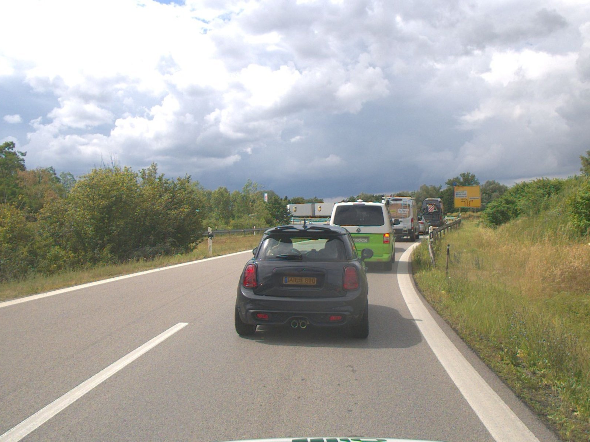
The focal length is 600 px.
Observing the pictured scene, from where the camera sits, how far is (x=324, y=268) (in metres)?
7.26

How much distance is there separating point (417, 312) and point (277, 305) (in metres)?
3.44

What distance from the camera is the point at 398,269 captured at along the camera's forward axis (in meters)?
17.5

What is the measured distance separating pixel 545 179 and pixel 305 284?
60.4 meters

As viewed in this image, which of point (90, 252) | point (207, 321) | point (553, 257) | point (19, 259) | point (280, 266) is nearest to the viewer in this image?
point (280, 266)

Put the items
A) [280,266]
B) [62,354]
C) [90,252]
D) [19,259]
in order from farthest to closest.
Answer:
[90,252] → [19,259] → [280,266] → [62,354]

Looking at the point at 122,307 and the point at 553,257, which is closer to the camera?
the point at 122,307

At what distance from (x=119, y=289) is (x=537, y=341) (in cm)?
911

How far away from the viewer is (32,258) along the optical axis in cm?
2116

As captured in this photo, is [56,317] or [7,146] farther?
[7,146]

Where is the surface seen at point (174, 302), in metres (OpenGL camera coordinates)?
(-2.21, -1.42, -10.98)

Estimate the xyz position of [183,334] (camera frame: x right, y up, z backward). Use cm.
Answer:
(-148, -145, -795)

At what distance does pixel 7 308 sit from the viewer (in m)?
10.1

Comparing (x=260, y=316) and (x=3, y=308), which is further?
(x=3, y=308)

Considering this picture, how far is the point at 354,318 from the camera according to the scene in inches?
280

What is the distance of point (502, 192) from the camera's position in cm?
7502

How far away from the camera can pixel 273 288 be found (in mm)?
7303

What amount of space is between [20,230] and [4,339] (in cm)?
1661

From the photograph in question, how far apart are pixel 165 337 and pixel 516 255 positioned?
13.6m

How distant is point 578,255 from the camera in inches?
558

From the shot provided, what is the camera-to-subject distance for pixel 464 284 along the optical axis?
12472mm

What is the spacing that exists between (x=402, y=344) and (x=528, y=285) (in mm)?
7403

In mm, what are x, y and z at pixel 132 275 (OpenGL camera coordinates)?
(-4314, -1375, -15895)
